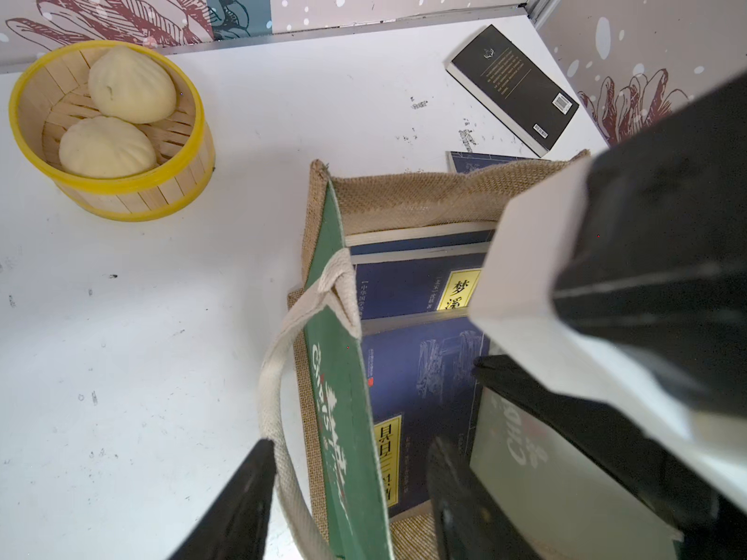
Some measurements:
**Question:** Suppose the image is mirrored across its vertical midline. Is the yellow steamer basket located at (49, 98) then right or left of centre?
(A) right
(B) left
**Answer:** A

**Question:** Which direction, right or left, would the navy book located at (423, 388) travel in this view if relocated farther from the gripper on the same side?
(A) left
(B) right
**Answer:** B

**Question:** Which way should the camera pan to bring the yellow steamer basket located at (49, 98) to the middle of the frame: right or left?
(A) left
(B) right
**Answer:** A

